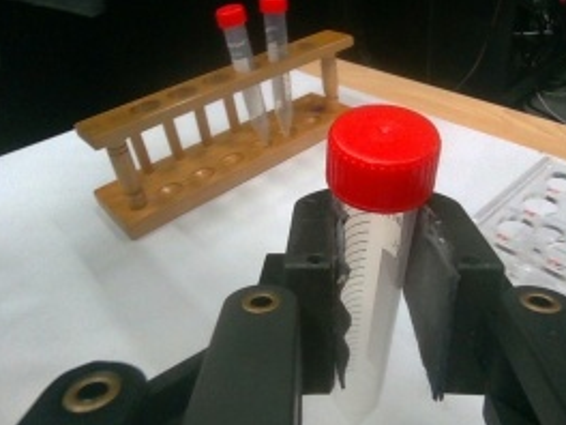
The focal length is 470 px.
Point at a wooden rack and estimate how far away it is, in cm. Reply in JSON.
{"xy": [155, 189], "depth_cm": 37.0}
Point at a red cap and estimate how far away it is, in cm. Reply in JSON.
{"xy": [382, 136], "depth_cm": 7.2}
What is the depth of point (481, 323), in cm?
7.4
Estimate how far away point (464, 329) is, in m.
0.07
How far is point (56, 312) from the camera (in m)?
0.29
